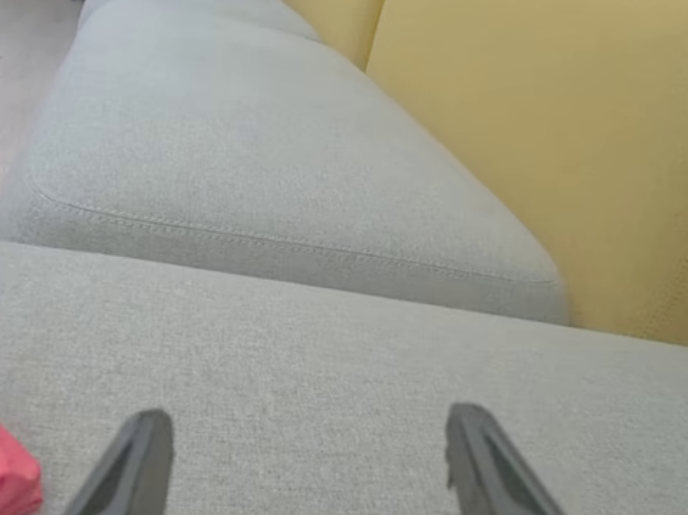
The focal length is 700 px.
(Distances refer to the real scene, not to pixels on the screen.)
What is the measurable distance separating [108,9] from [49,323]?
1170 millimetres

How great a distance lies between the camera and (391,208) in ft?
2.298

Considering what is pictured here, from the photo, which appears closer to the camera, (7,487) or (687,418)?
(7,487)

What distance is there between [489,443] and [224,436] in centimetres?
20.6

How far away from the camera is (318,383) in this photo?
0.335 m

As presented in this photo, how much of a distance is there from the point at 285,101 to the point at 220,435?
2.255ft

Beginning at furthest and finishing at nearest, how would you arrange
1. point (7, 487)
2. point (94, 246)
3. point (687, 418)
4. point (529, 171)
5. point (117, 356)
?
point (529, 171) > point (94, 246) > point (687, 418) > point (117, 356) > point (7, 487)

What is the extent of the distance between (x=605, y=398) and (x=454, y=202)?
39.0cm

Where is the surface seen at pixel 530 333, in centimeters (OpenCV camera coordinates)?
(12.5, 5.2, 47.7)

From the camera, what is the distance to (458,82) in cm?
117.7

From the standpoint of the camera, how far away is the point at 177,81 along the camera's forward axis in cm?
87.0

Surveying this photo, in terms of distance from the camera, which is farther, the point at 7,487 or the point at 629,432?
the point at 629,432

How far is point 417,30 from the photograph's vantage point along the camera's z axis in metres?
1.390

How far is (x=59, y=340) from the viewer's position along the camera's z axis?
31.6 cm

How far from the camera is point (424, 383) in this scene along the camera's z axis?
1.186 ft

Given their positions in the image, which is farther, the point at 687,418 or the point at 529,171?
the point at 529,171

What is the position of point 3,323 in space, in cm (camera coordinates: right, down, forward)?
(-15.9, 3.0, 32.0)

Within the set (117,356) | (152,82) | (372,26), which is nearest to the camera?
(117,356)

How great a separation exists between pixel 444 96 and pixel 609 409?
0.896 m

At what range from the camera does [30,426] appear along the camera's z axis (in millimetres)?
257

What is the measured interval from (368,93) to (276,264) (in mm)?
656

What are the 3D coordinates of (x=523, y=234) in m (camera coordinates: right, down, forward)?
(0.197, -0.023, 0.798)

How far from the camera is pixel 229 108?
0.815 metres
